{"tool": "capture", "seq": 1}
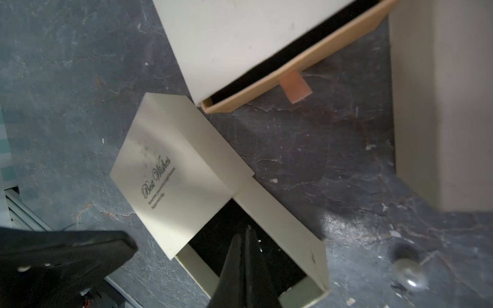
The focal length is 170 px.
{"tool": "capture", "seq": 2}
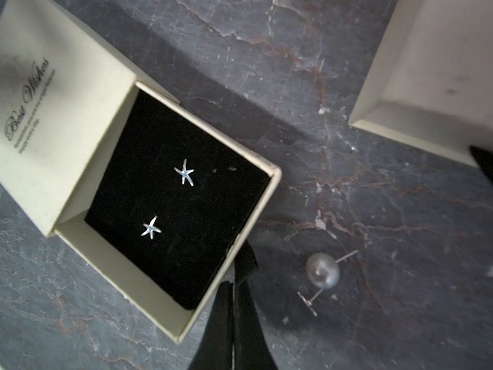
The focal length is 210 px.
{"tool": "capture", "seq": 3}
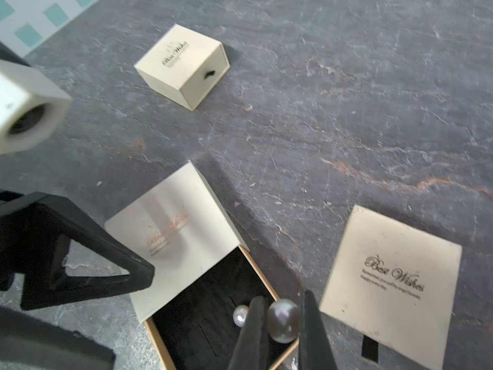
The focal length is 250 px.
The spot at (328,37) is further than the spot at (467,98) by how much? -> by 0.08 m
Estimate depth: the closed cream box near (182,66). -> Estimated at 0.30 m.
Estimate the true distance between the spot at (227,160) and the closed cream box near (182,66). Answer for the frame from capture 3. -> Looks like 0.12 m.
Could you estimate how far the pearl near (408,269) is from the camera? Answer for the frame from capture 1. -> About 0.09 m from the camera.
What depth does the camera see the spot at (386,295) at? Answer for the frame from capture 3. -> Around 0.16 m.
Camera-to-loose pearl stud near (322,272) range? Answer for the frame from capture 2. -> That's 0.09 m.
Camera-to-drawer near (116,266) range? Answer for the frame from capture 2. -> It's 0.11 m away.
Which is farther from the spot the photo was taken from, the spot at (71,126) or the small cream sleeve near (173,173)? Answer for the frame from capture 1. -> the spot at (71,126)
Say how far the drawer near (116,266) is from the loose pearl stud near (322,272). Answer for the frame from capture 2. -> 0.10 m or so.
